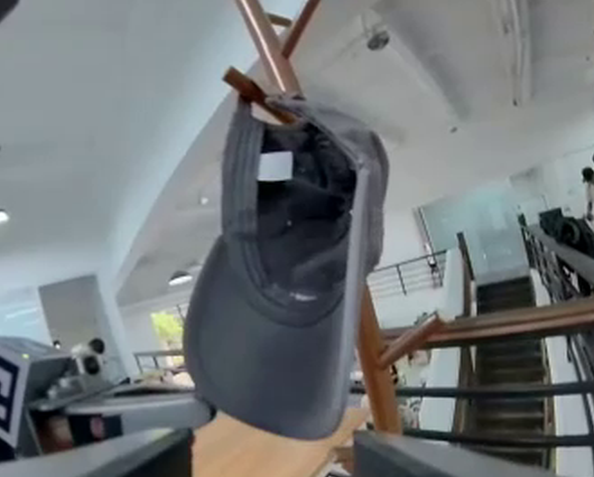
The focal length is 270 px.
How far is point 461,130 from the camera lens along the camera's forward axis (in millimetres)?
5338

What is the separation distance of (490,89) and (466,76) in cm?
78.6

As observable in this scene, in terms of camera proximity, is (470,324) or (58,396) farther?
(470,324)

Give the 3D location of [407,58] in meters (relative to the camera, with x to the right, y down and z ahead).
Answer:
(1.405, -2.342, 3.256)

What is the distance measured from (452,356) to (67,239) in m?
5.697

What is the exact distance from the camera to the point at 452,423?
2.878 metres

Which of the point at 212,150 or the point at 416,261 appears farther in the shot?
the point at 416,261

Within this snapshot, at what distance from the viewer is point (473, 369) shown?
3.694 metres

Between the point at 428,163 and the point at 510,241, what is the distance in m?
2.644

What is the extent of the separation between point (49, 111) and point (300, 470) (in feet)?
11.289

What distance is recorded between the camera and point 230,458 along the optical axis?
690 mm

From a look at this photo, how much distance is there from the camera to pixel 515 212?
561.5cm

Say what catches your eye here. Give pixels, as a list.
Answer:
- wooden coat rack (271, 40)
- grey cap (284, 271)

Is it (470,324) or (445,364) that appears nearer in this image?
(470,324)

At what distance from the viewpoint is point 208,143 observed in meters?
1.473

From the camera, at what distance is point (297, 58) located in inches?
42.95

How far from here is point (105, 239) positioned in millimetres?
3519

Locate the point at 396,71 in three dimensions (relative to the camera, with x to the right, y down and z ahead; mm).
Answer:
(1341, -2297, 3511)
